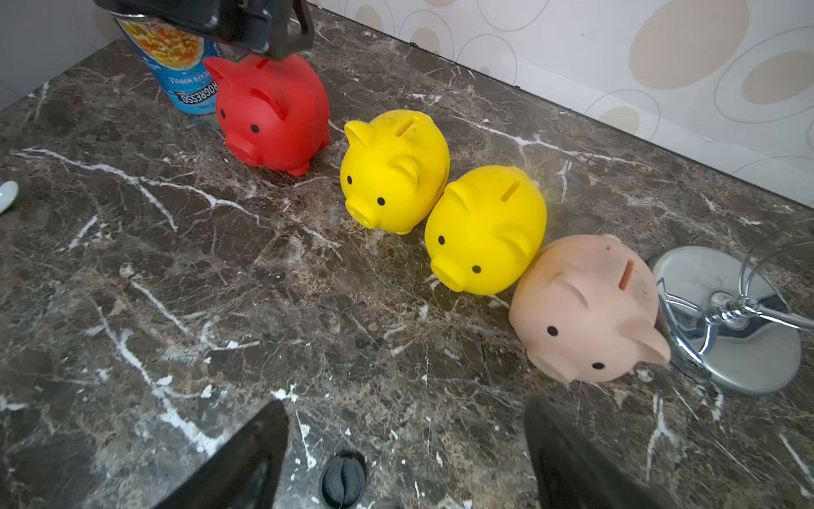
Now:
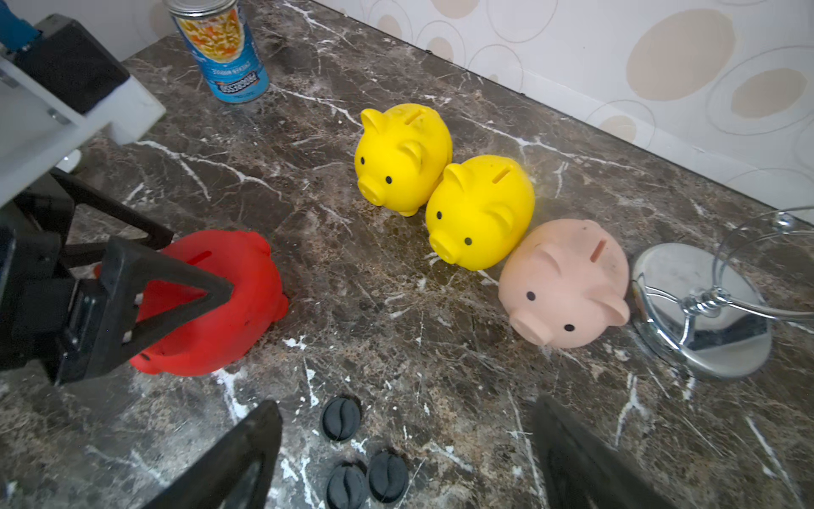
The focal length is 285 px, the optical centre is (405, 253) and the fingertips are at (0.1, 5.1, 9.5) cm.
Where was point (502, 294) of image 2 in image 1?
[515, 321]
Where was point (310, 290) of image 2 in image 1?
[299, 330]
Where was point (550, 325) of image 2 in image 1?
[576, 363]
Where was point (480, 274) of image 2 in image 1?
[488, 296]
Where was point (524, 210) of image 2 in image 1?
[536, 229]
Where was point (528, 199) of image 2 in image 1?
[540, 215]
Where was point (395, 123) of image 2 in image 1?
[384, 135]
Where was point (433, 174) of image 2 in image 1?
[431, 190]
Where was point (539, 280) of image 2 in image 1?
[562, 313]
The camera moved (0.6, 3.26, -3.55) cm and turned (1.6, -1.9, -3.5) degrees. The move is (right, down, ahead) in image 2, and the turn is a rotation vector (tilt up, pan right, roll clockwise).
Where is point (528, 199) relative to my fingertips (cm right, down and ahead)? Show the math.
Match in image 1: (540, 215)
Lens distortion: small
Corrected for the turn = (540, 215) rotated by (-1.6, 1.9, 3.5) degrees = (553, 231)
Disparity in y = 231 - 199 = 32 px
Pixels from centre = 231 - 253 = -22 px
Depth = (focal length * move down - pixels from centre * move ahead) / disparity = (285 * 3.26 - (-22) * (-3.55)) / 32 = (929.1 - 78.1) / 32 = 851 / 32 = 26.6 cm
Right of the camera: about 11.5 cm
Down from the camera: about -4.7 cm
Offset = (right, down, depth) - fingertips = (11.5, -4.7, 26.6) - (0.1, 5.1, 9.5) = (11.4, -9.8, 17.1) cm
If I closed now, would that point be between the fingertips? no
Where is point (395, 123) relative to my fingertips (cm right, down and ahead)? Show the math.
Match in image 1: (384, 135)
Lens distortion: small, but non-square pixels can throw off triangulation
Depth: about 28.6 cm
Right of the camera: about -1.0 cm
Down from the camera: about -12.1 cm
Offset = (right, down, depth) - fingertips = (-1.0, -12.1, 28.6) - (0.1, 5.1, 9.5) = (-1.1, -17.2, 19.1) cm
If I closed now, would that point be between the fingertips? no
